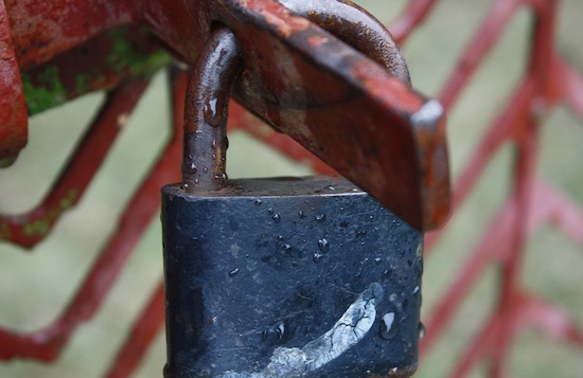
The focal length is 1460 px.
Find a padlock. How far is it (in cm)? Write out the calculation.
Pixel: (279, 261)
Endpoints: (187, 95), (374, 375)
Span in pixels = √((374 - 187)² + (375 - 95)²) = 337 px
Actual span ≈ 6.5 cm
Depth = focal length · actual span / span in pixels = 1460 · 6.5 / 337 = 28.2 cm
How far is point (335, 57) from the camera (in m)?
0.245
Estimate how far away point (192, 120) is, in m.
0.280
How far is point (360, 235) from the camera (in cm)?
28.7
